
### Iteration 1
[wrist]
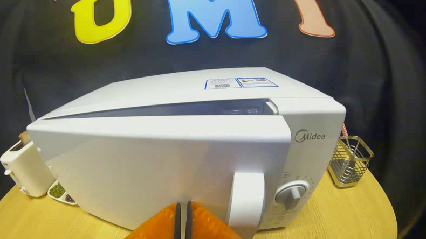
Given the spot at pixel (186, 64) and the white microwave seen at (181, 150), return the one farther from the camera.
The spot at pixel (186, 64)

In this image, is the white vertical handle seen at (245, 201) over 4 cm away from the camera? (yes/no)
Yes

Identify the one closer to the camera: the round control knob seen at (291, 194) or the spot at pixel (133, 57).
The round control knob seen at (291, 194)


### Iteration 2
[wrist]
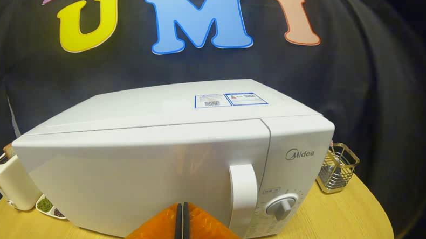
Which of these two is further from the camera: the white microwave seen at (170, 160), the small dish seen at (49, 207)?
The small dish

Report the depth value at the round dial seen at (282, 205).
16.9 cm

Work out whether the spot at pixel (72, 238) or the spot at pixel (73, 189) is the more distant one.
The spot at pixel (72, 238)

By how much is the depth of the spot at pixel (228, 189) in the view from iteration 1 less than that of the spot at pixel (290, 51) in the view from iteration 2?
42.2 cm

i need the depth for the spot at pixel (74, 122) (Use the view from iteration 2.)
16.9 cm

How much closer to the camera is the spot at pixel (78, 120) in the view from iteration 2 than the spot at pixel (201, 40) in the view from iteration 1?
35.6 cm

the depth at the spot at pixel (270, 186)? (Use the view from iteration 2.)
16.0 cm

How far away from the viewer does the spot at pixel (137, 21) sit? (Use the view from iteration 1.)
49.6 cm

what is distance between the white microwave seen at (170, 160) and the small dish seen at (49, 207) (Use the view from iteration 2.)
44.4 cm

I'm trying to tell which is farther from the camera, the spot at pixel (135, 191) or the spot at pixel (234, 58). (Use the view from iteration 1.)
The spot at pixel (234, 58)

